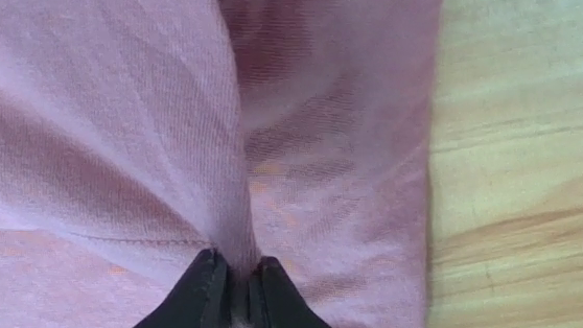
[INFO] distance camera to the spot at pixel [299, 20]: 15.9 cm.
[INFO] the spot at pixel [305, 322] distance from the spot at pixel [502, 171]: 9.7 cm.
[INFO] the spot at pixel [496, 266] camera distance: 19.8 cm.
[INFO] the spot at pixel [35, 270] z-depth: 22.6 cm.
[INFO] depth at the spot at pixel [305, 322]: 10.1 cm.
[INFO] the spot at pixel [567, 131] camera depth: 17.0 cm.
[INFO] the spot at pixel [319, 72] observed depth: 16.7 cm.
